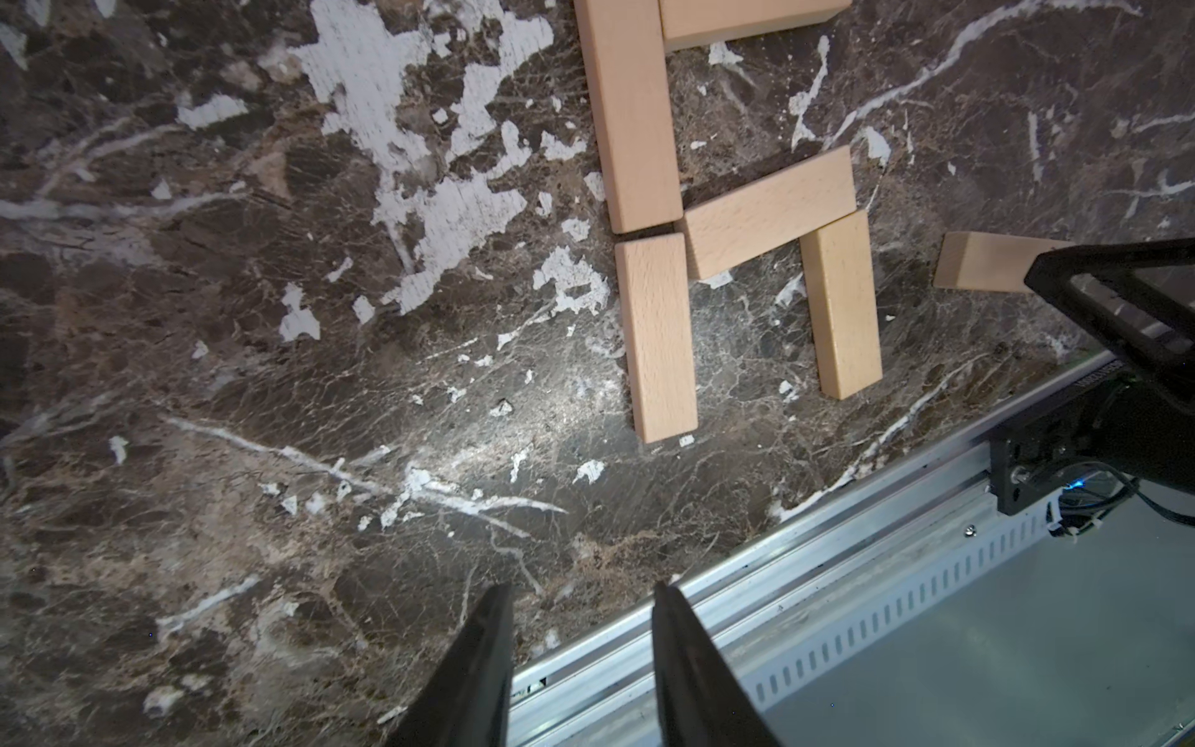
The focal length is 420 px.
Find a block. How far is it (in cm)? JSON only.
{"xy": [736, 226], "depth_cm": 18.9}
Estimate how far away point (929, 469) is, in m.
0.28
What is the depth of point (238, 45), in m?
0.14
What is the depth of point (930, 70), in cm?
21.2
